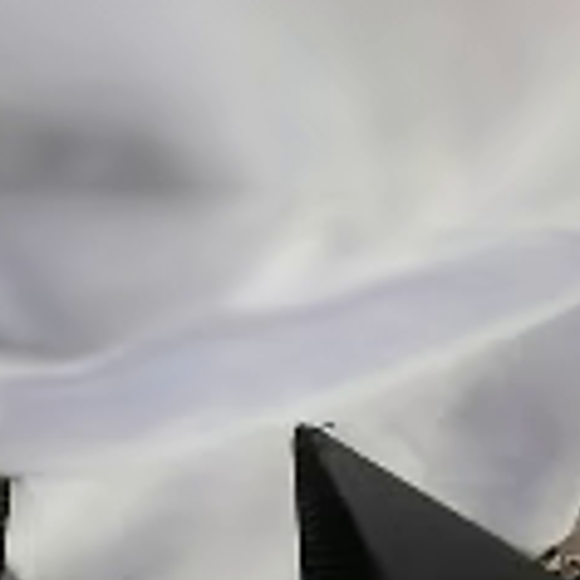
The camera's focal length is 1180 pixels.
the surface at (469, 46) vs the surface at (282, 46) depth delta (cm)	2
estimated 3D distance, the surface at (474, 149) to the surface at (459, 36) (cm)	3
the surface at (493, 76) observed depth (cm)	18
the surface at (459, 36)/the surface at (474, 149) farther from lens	surface at (474, 149)
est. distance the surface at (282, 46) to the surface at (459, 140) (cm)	5
